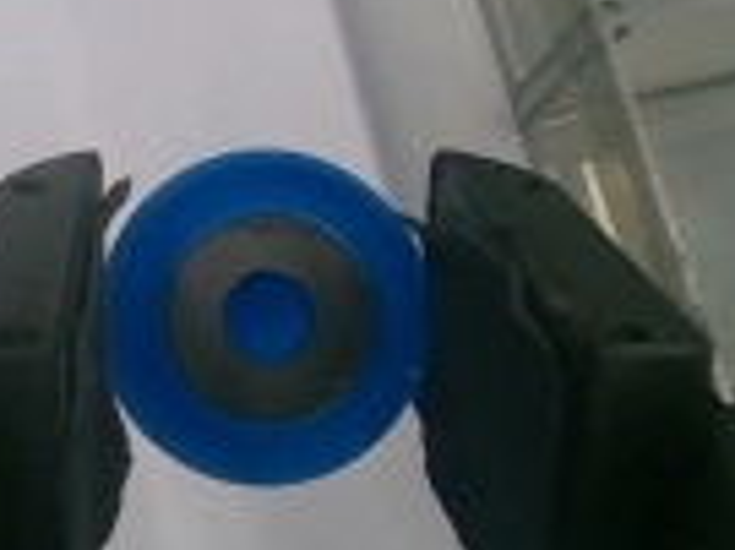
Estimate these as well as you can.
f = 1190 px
Q: what is distance of the small blue disc at (264, 313) to the camera
A rough figure will do. Reply in plain English.
A: The small blue disc at (264, 313) sits 92 millimeters from the camera.
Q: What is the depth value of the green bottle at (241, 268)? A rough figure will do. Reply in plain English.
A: I can't see the green bottle here.
